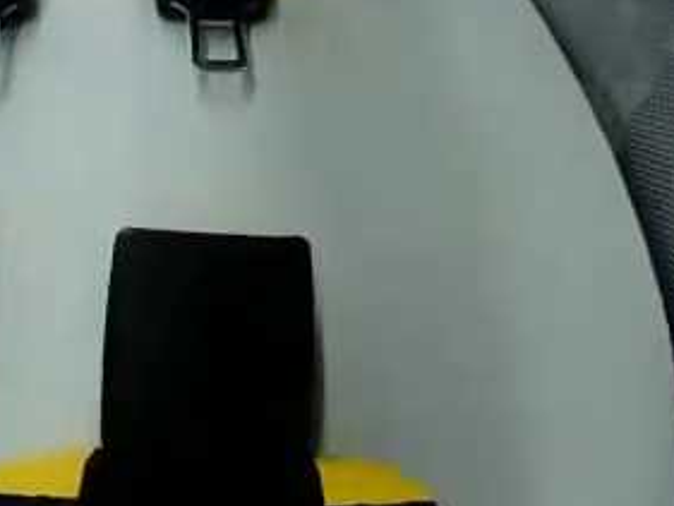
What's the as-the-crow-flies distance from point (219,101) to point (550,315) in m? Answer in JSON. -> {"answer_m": 0.151}
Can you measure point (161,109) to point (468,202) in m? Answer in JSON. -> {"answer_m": 0.122}
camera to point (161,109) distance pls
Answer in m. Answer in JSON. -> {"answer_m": 0.173}
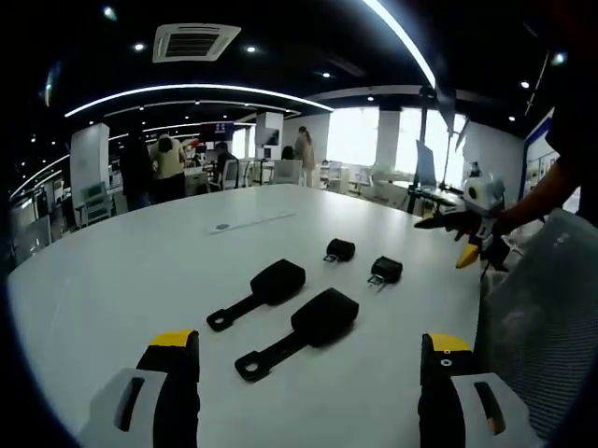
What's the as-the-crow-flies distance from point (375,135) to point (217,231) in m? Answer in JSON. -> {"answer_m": 4.602}
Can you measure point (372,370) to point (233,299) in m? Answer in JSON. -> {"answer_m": 0.197}
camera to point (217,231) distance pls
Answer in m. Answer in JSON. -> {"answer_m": 0.461}
